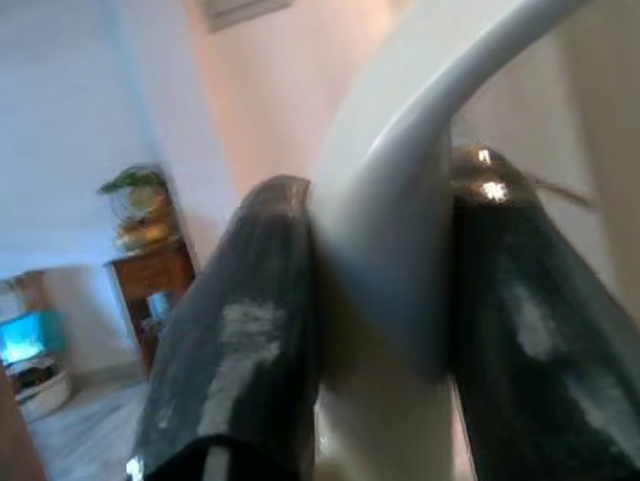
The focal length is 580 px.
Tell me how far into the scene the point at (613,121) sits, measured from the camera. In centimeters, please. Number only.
79.5
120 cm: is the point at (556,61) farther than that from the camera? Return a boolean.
False
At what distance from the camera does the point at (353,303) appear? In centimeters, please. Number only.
7.4
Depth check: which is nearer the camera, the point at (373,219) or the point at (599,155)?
point at (373,219)
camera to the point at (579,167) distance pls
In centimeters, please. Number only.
85.0
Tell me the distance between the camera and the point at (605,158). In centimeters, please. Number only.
80.8
